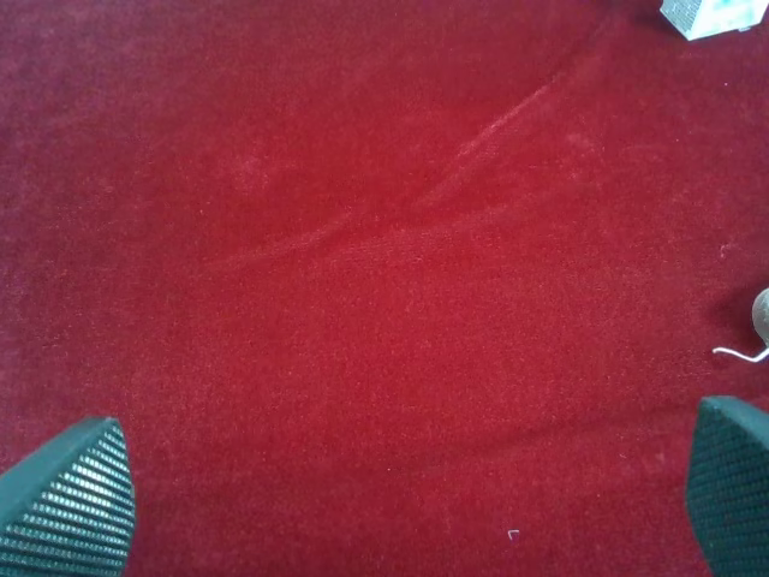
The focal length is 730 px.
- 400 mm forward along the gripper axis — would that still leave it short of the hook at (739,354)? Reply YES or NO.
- NO
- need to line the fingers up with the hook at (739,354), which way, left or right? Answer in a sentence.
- For the hook at (739,354), it's right.
